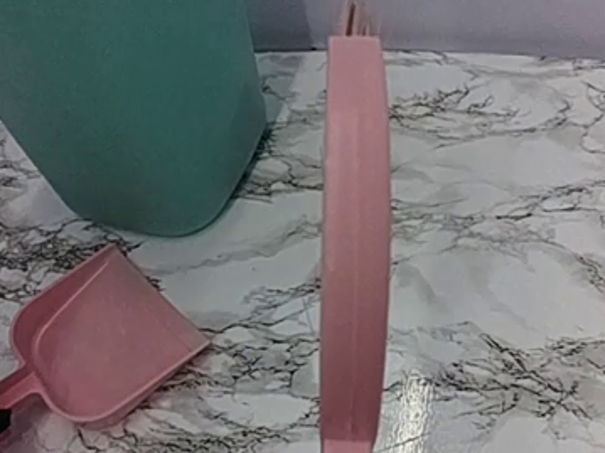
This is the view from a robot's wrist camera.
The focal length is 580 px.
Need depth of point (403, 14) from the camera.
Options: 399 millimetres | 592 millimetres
592 millimetres
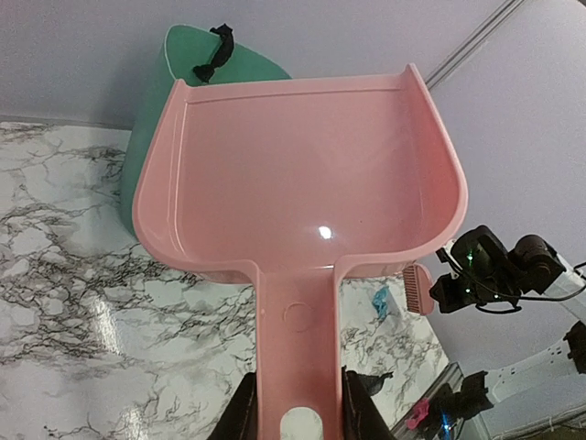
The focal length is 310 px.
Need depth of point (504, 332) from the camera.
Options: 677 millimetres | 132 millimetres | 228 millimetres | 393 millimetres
677 millimetres
